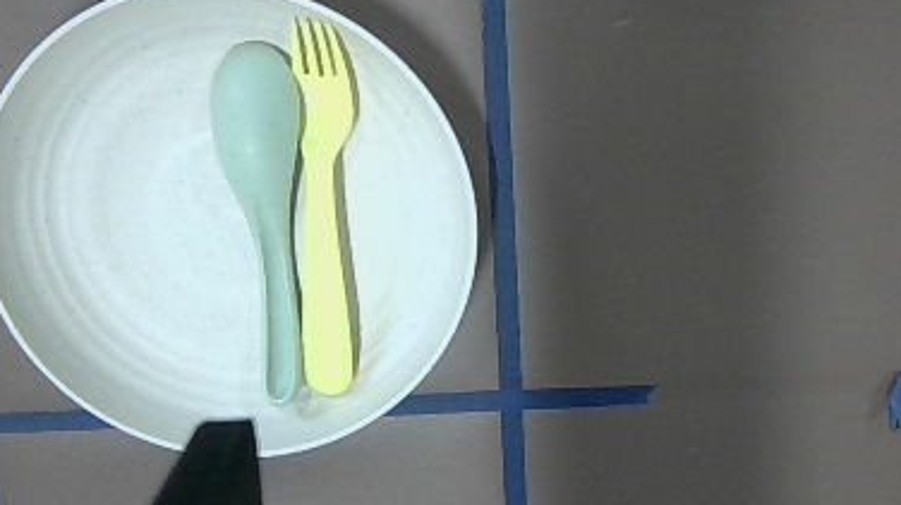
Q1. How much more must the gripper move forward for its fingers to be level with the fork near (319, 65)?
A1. approx. 0.292 metres

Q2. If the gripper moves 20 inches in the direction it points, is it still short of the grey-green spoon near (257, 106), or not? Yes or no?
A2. no

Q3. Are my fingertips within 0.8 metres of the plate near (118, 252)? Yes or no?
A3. yes

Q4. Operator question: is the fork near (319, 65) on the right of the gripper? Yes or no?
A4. no

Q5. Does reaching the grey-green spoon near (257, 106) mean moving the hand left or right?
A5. left

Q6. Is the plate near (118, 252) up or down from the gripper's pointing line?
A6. down

